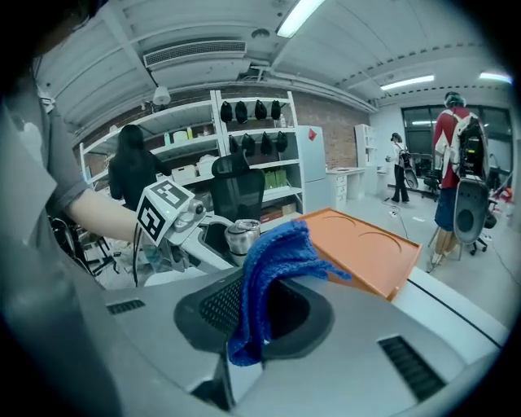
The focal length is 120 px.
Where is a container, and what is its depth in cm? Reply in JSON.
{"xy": [242, 237], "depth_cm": 16.5}
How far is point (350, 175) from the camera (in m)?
2.310
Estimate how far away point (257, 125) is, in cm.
189.9
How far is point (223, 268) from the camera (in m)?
0.154
